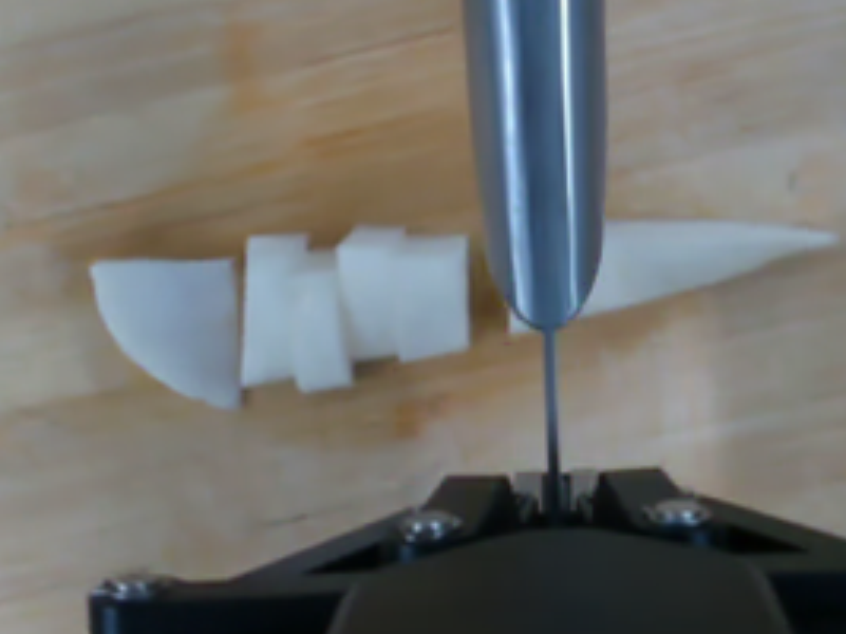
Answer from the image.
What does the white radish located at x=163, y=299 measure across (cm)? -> 2.7
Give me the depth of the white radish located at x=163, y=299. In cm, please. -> 32.0
